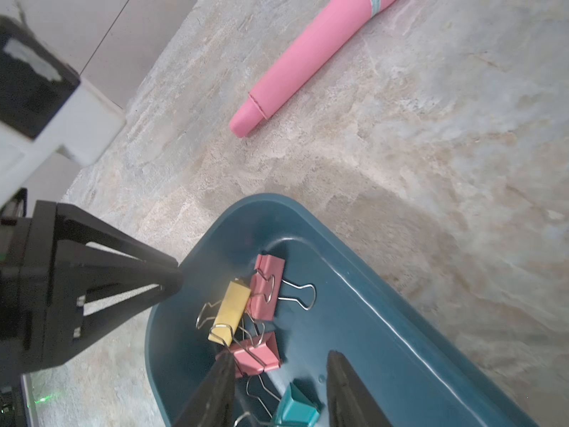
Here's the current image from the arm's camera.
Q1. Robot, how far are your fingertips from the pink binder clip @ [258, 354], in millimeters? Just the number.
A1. 115

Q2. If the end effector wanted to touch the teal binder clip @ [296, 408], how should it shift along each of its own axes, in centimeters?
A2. 1.1 to the right, 9.9 down and 3.7 forward

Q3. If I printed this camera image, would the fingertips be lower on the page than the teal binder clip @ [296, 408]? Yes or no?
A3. No.

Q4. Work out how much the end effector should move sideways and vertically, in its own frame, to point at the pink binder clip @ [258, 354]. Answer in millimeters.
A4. 19 to the left and 89 down

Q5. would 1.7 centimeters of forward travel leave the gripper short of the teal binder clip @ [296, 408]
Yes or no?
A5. Yes.

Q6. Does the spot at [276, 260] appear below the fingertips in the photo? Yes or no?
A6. No.

